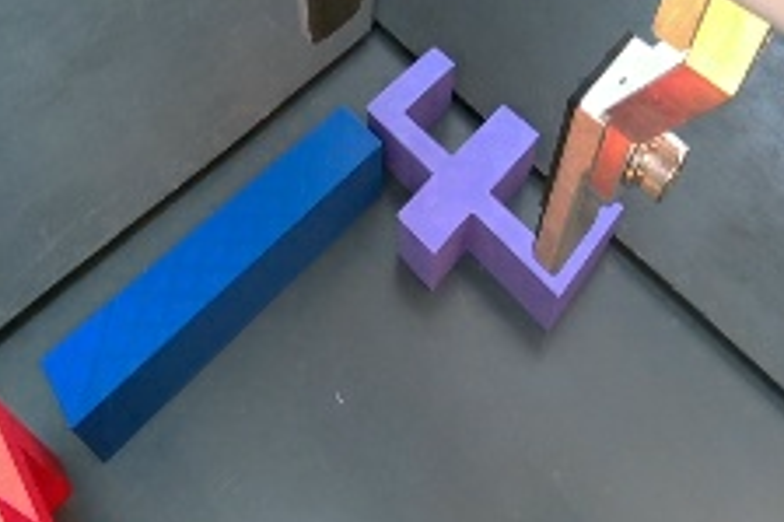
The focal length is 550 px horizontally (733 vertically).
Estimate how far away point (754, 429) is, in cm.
29.6
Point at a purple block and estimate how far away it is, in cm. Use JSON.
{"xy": [456, 208], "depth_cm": 32.6}
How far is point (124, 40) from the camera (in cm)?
34.0
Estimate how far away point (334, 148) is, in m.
0.34
